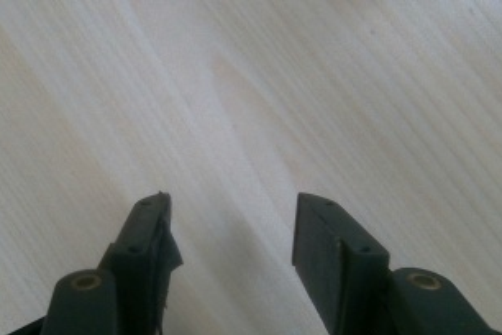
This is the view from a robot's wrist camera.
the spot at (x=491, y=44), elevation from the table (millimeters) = 0
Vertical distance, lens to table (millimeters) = 145
